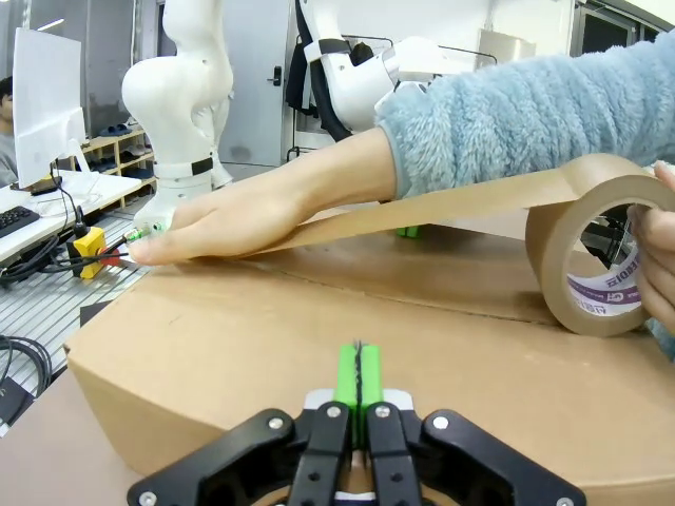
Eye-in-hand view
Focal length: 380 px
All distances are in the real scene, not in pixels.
How distant is the spot at (380,383) from the spot at (576,23)? 4.47 m
dist the spot at (262,119) to the spot at (280,40)? 0.86 m
Of the spot at (262,119) and the spot at (380,383), which sits deeper in the scene? the spot at (262,119)
